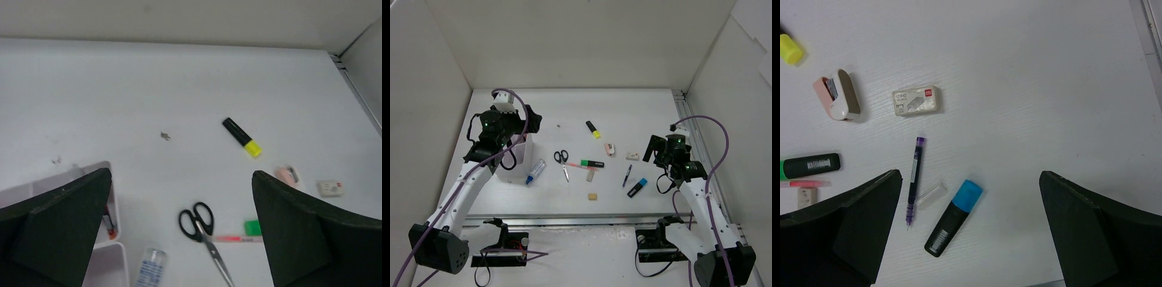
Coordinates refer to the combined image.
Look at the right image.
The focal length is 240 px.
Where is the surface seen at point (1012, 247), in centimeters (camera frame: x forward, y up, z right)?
(28.9, -13.0, 5.3)

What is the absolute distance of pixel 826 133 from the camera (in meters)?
0.32

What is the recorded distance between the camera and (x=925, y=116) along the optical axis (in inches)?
11.80

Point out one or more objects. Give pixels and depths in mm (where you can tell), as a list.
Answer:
- blue highlighter [953,218]: 283 mm
- dark pen [914,179]: 297 mm
- stapler [837,95]: 289 mm
- green highlighter [810,165]: 308 mm
- clear cap [929,195]

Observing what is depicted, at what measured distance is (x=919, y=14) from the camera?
29.8 cm

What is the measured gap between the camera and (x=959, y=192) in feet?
0.93

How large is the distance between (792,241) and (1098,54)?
0.32 meters

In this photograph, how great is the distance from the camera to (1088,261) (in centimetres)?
8.6

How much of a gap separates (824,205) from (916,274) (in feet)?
0.87

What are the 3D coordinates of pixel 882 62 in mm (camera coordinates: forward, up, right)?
(306, 104, -113)

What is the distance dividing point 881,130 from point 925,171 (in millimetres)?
80

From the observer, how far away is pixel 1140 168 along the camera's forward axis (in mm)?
268

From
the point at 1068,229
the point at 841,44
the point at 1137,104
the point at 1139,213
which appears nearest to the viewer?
the point at 1139,213

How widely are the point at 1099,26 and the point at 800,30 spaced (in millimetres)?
387

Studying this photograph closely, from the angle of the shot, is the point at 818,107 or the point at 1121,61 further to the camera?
the point at 818,107

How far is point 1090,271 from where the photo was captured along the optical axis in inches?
3.38

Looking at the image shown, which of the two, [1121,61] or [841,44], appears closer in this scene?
[1121,61]

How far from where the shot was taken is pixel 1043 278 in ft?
0.94
